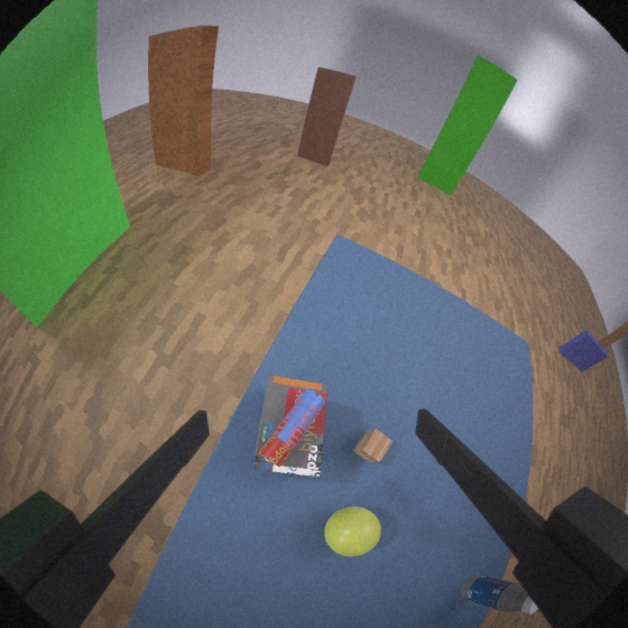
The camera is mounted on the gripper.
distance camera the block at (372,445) That's 24.1 cm.
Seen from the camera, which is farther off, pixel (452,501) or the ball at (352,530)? Pixel (452,501), by depth.
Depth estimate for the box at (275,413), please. Looks like 21.1 cm.
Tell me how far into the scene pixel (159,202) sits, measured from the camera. It's about 128.3 cm away.
